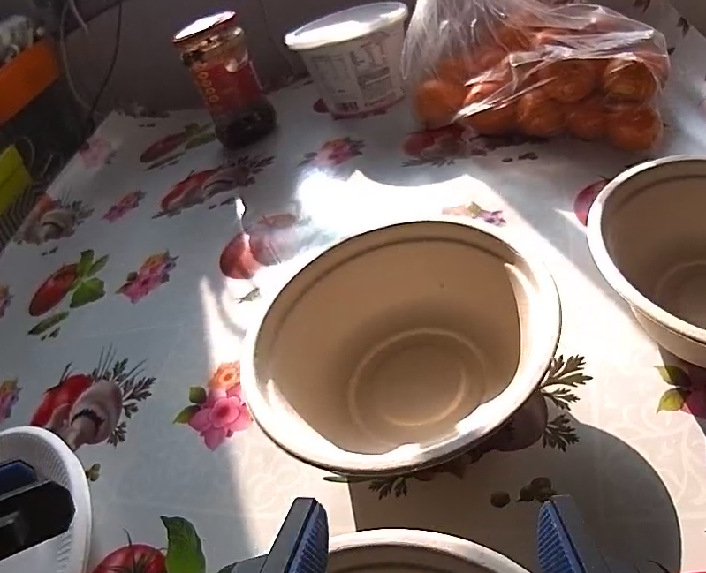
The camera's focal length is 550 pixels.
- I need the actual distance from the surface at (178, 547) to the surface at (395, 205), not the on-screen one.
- 0.256 m
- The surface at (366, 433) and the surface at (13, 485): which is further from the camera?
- the surface at (366, 433)
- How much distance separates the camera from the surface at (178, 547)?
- 0.231 m
